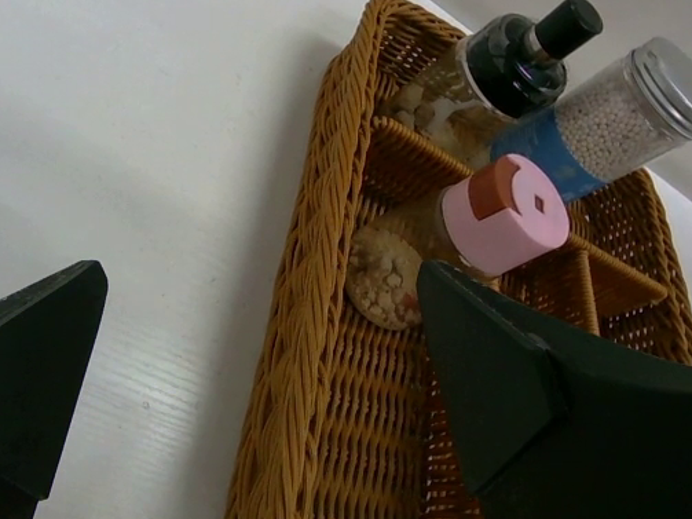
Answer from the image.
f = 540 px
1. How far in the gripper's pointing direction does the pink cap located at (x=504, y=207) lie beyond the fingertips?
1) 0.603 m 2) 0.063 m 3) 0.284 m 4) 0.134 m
2) 0.063 m
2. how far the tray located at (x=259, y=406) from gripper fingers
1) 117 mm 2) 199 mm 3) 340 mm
1) 117 mm
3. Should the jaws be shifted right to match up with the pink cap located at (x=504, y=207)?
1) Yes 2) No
1) Yes
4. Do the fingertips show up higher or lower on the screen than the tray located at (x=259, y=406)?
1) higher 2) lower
1) higher
